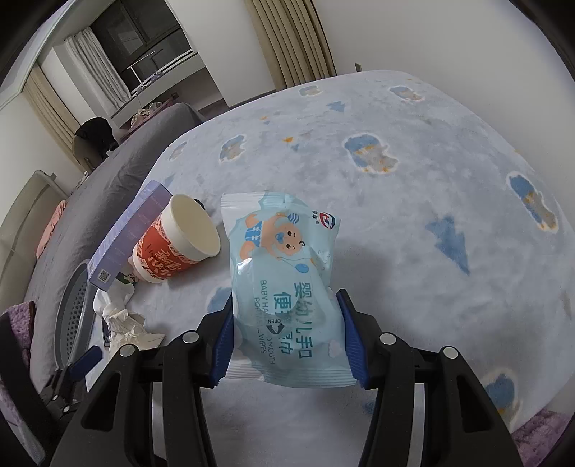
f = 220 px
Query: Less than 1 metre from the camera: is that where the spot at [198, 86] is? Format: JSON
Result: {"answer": false}
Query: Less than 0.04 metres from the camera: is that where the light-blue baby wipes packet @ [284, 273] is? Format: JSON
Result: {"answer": false}
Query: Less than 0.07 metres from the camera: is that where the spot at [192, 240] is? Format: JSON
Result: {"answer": false}
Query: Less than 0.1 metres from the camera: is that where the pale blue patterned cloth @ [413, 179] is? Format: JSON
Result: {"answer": false}
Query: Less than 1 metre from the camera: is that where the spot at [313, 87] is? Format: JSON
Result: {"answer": true}
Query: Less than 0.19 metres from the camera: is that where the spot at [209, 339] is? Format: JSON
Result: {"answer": true}
